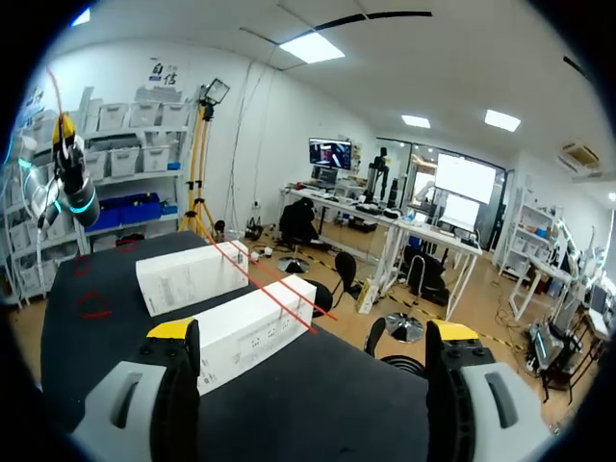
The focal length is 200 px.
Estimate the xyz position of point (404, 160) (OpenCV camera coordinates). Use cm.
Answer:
(265.5, -218.0, 517.1)

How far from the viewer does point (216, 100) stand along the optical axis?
1.45m

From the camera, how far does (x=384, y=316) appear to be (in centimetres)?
159.0

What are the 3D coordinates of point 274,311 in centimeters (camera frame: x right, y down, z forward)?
(-5.8, 11.5, 29.1)

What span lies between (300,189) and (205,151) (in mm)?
1312

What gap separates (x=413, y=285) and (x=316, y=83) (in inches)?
139.00

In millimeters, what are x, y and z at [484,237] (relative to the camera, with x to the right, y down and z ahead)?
(4657, 47, 4049)

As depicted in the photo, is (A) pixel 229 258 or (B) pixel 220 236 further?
(B) pixel 220 236

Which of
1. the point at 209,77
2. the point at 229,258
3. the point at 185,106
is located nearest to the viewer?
the point at 229,258

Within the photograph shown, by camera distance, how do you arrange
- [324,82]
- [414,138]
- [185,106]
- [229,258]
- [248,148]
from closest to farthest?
1. [229,258]
2. [185,106]
3. [248,148]
4. [324,82]
5. [414,138]

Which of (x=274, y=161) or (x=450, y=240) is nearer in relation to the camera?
(x=450, y=240)

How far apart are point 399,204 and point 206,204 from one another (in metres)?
5.15

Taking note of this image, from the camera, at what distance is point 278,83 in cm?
249.7

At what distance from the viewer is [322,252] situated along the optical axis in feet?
8.88

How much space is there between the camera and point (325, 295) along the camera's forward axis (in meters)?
1.13

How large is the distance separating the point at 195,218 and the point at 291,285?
5.778 feet

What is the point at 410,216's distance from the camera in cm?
173.9

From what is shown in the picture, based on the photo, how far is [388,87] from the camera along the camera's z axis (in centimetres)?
245.2

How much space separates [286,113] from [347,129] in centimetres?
200.6

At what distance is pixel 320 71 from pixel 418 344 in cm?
363.8

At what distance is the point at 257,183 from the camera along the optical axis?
293.2cm

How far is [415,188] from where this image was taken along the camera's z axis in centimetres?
522.7

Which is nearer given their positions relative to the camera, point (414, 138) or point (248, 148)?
point (248, 148)
